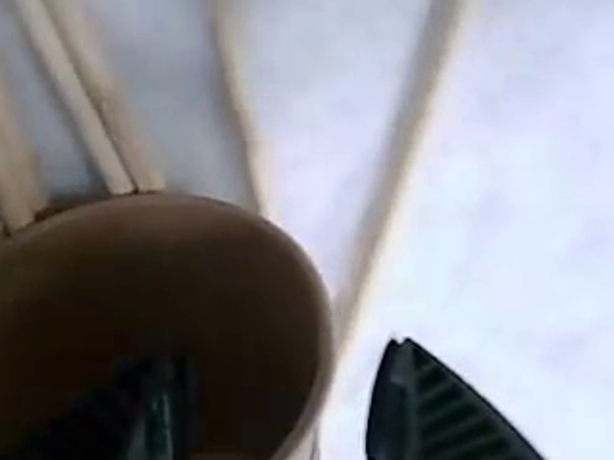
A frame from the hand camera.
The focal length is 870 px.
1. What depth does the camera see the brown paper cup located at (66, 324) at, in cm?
It's 17.5 centimeters away.
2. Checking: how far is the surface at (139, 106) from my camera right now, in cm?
Maybe 16.6 centimeters.
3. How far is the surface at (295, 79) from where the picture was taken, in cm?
Depth: 16.5 centimeters.
